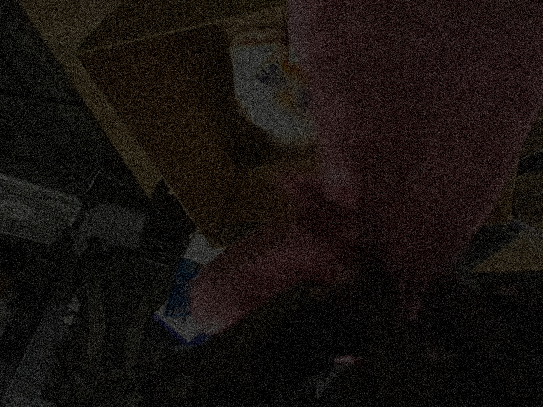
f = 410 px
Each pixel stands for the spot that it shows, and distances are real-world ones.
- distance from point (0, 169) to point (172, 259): 154 cm.
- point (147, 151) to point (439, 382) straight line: 53 cm.
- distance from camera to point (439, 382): 8 cm.
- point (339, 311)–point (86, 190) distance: 226 cm.
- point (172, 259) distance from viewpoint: 94 cm.
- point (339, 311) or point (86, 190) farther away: Point (86, 190).
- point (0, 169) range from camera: 205 cm.
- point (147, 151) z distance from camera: 57 cm.
